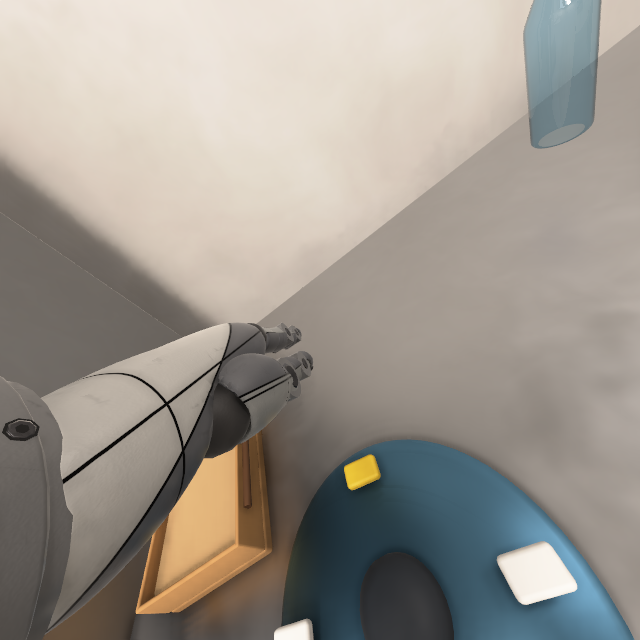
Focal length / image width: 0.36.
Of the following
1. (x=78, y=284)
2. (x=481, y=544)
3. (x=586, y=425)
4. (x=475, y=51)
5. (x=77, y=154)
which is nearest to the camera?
(x=481, y=544)

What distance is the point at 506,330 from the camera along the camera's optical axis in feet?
0.814

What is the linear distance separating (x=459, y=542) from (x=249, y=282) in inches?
32.58

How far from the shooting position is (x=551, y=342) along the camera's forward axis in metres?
0.220

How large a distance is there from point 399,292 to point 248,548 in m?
0.330

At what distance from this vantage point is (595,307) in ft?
0.717

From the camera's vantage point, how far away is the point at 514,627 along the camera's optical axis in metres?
0.126

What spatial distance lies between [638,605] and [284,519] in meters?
0.237

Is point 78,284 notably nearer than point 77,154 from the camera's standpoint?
Yes

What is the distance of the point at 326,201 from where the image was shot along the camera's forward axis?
0.804 m

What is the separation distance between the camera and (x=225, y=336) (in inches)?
4.05

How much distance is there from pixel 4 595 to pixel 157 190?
84.0cm

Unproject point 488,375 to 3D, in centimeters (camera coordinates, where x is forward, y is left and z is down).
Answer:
(23.1, -15.3, 5.0)

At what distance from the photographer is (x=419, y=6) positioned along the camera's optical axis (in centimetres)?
63.1

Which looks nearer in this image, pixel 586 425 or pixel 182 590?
pixel 586 425

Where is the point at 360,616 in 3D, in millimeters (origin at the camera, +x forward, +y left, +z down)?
(149, -24, 174)

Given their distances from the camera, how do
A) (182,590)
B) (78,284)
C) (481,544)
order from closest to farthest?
1. (481,544)
2. (182,590)
3. (78,284)

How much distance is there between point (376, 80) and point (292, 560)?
978 millimetres

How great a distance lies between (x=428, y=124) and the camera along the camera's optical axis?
0.772 meters

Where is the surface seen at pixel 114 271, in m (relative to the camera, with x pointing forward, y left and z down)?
(0.741, 0.598, -0.141)

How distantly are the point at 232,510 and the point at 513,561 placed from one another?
9.05 inches

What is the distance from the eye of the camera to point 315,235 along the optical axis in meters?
0.849

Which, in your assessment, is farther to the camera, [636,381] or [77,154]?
[77,154]
